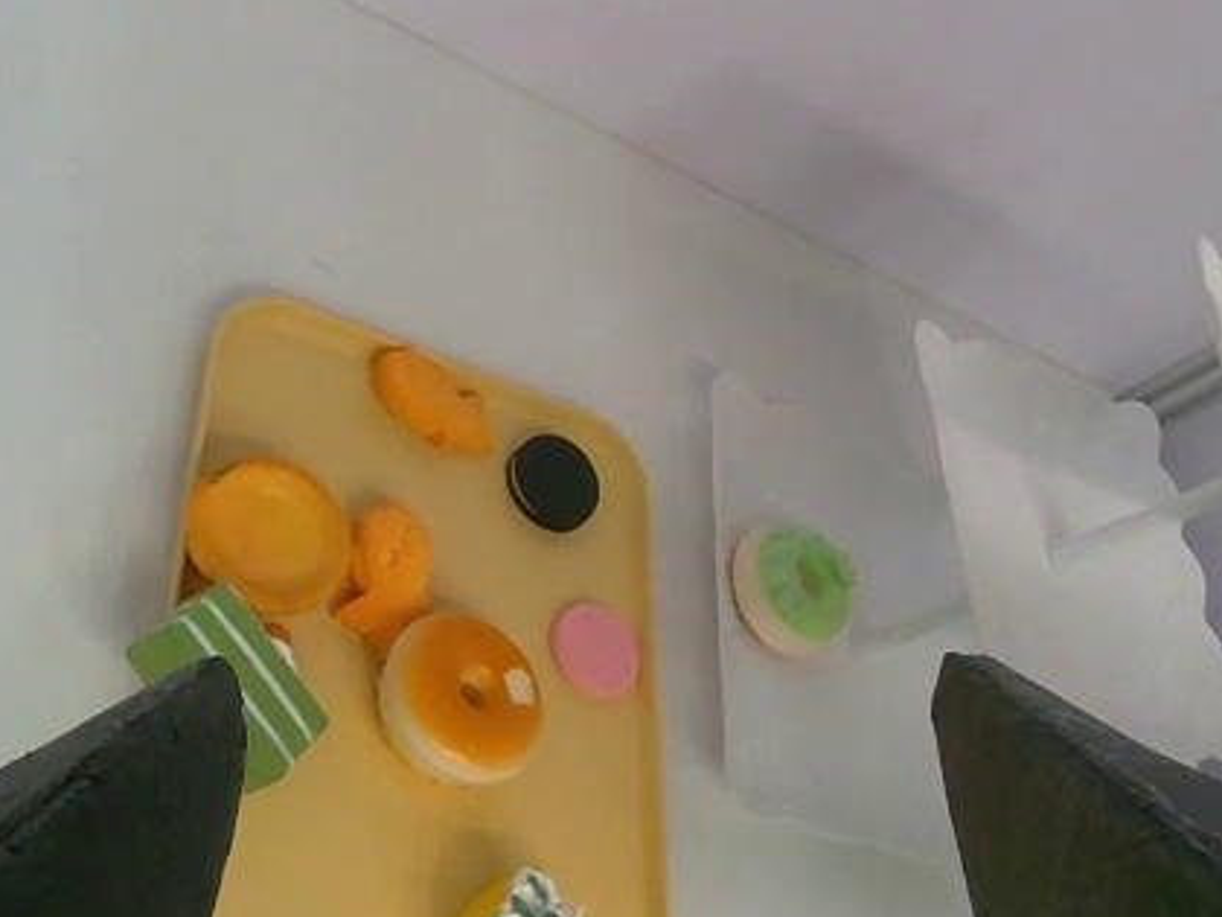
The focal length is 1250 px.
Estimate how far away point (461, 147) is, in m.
0.663
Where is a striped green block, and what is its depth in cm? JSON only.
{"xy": [213, 630], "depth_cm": 42.1}
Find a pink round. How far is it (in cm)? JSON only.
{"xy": [592, 644], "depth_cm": 56.4}
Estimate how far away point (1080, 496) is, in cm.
61.8
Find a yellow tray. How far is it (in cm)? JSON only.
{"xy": [368, 848], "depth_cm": 46.4}
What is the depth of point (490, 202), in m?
0.658
